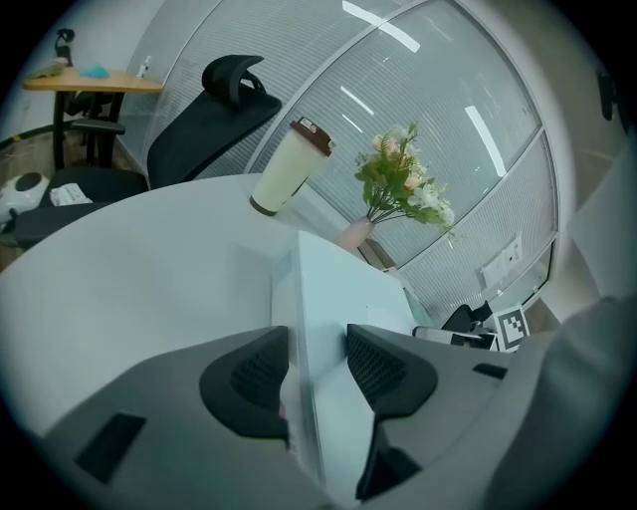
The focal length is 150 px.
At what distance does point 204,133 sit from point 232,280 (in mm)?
449

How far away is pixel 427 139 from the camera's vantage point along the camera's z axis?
563 mm

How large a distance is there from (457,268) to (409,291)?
1.639ft

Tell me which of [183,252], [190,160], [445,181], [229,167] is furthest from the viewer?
[229,167]

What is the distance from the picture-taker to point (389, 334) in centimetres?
7.7

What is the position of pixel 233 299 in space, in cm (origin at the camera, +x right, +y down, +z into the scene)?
(-9.5, 5.4, 15.3)

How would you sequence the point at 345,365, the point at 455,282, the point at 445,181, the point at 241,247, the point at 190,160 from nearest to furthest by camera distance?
the point at 345,365, the point at 241,247, the point at 190,160, the point at 445,181, the point at 455,282

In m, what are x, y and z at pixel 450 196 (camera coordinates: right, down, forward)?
(0.766, -0.317, 0.676)

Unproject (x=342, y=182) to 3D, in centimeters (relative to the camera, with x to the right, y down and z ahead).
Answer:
(13.4, -36.6, 75.6)

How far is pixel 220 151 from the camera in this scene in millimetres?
322

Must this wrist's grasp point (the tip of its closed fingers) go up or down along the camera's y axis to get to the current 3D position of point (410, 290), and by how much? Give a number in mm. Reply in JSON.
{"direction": "down", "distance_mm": 196}

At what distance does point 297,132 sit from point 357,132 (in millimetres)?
612

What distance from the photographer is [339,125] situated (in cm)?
60.8

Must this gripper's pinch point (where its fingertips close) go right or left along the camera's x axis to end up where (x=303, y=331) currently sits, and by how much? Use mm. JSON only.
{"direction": "left", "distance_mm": 18}

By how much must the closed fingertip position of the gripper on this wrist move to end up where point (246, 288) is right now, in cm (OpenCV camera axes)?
(-9.6, -0.8, 6.4)

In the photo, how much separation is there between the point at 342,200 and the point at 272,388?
2.741 feet

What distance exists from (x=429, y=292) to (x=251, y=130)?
143.1cm

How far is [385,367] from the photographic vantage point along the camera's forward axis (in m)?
0.058

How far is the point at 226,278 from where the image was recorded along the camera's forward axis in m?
0.164

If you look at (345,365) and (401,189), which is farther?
(401,189)

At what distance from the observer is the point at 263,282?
197 mm

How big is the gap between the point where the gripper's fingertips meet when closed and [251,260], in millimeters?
148

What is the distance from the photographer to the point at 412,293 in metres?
0.845

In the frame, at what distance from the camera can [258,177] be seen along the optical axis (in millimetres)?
402

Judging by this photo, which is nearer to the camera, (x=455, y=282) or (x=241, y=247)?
(x=241, y=247)

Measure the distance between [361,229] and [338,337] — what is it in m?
0.301

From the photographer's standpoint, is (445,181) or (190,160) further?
(445,181)
